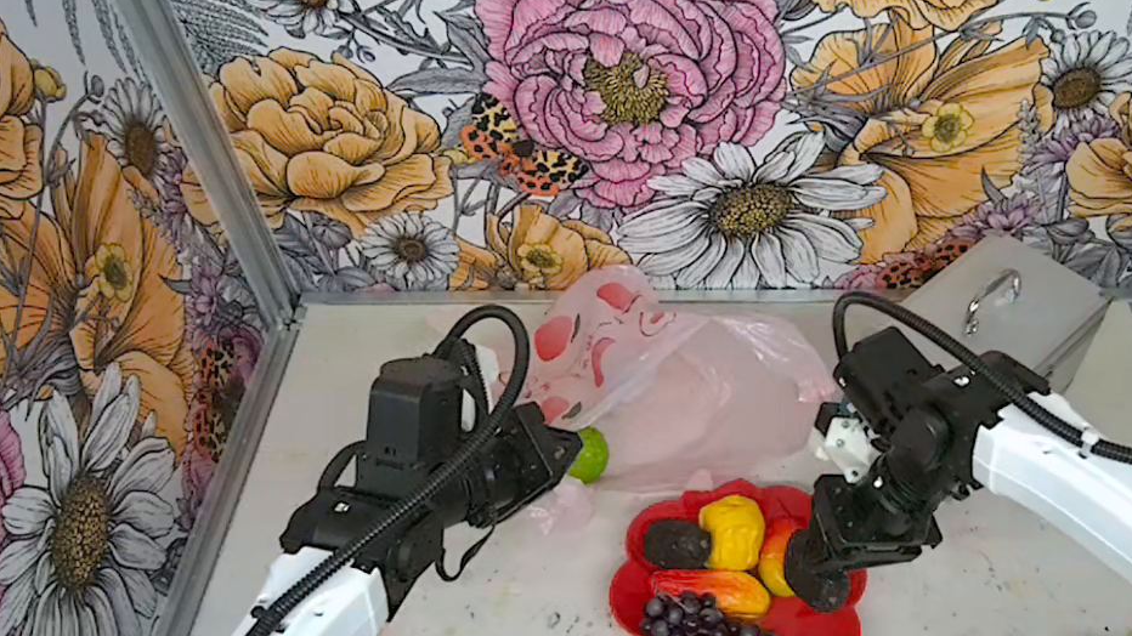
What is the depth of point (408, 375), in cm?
62.9
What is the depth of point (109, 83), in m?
0.92
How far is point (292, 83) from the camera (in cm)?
104.6
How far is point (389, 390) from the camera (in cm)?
60.6
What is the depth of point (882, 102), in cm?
106.8
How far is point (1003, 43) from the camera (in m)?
1.01
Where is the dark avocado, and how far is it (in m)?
(674, 545), 0.909 m
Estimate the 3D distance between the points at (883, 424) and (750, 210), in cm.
53.5
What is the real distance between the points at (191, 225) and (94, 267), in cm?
20.0
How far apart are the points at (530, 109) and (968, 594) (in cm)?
72.8
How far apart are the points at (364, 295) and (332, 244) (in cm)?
9.1
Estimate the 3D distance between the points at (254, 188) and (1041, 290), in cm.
95.5
